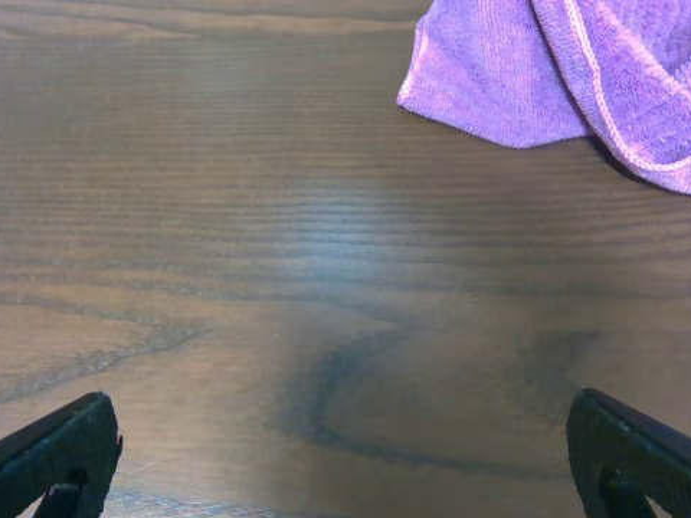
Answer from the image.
Input: Moving forward 10 centimeters along where it's aimed, does the hand stay short of the soft orchid-purple microfibre cloth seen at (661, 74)? Return a boolean.
Output: True
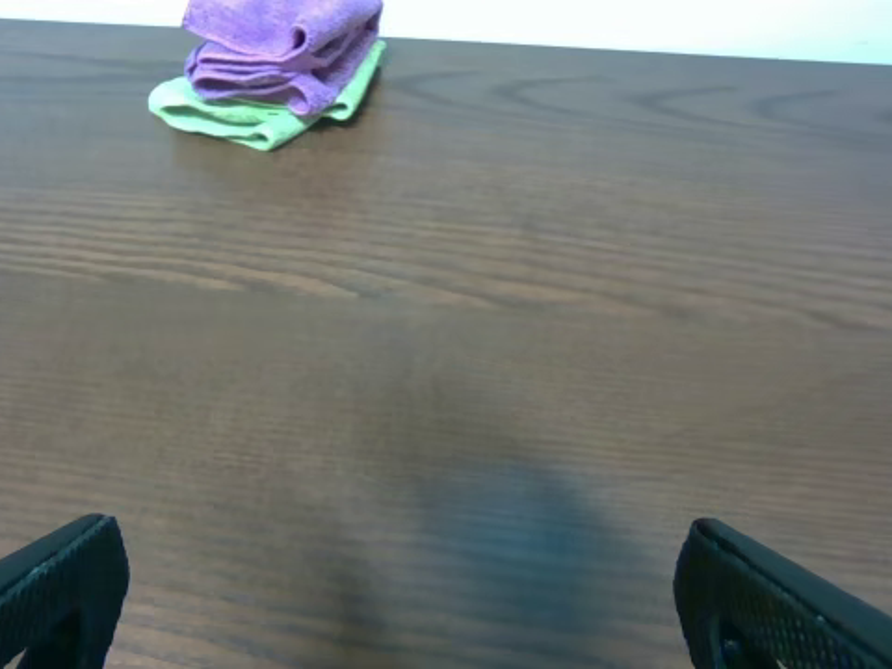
Input: Moving forward 59 centimeters along where it's aimed, does the hand stay short of the soft orchid-purple microfibre cloth seen at (274, 30)? Return a boolean.
Output: False
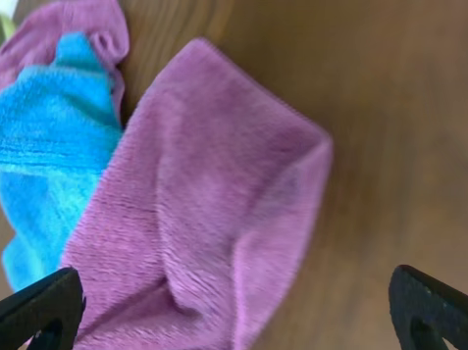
Input: Moving forward 13 centimeters along where it's aimed, does the hand stay short of the soft orchid-purple microfibre cloth seen at (185, 249)? Return a boolean.
Output: False
